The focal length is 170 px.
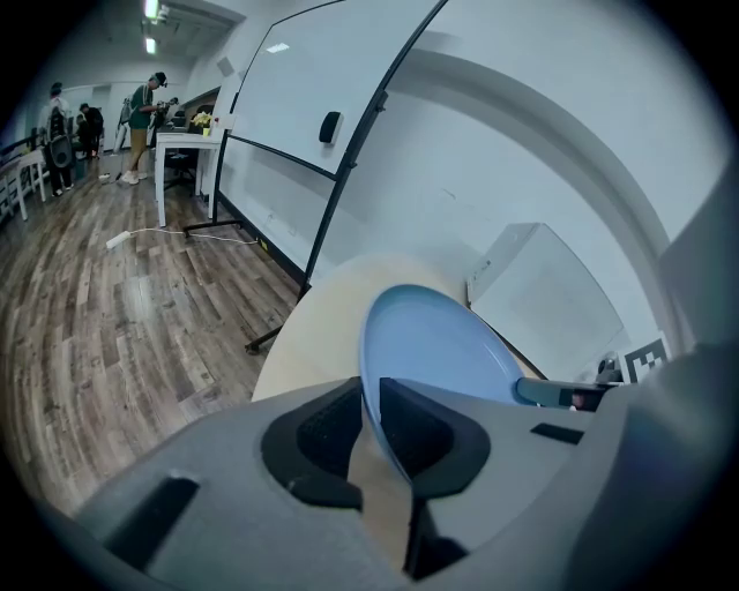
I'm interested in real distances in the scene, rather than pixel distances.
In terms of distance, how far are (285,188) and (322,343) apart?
124.8cm

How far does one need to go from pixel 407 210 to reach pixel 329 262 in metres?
0.54

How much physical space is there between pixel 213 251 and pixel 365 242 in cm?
121.3

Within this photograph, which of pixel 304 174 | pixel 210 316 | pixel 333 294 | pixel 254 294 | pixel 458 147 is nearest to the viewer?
pixel 333 294

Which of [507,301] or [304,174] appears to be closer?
[507,301]

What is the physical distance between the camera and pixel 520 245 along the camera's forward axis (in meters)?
0.28

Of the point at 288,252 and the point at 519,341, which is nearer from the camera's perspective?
the point at 519,341

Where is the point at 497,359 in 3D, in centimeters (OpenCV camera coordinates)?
(17.4, 9.0, 19.5)

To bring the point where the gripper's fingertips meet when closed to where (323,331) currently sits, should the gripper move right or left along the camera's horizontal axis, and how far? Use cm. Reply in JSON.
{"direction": "left", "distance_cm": 5.5}

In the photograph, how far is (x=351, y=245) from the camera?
92.4cm

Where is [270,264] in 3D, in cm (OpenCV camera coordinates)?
(-76.1, -21.8, 126.3)

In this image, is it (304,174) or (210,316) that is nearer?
(210,316)

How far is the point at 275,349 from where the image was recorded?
14.3cm

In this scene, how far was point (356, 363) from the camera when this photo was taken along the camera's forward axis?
17.0cm

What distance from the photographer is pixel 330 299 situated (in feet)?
0.73

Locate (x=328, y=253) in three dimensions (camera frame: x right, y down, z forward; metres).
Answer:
(-0.234, -0.236, 1.017)

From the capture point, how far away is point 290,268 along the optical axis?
1240mm

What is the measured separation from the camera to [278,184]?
1.04 metres

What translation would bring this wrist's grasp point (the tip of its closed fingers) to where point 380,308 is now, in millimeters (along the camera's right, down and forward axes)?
(4, -38, 54)

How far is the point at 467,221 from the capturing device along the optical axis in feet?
2.05

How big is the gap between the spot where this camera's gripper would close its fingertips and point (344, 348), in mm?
76

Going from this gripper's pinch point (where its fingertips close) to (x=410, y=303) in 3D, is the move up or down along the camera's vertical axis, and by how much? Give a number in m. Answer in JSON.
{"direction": "up", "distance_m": 0.042}

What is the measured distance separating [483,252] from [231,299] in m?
1.37

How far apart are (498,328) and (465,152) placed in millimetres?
675

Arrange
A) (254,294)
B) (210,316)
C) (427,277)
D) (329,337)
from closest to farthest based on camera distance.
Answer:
(329,337)
(427,277)
(210,316)
(254,294)

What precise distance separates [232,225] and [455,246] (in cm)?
185.2

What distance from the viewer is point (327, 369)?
15.2 centimetres
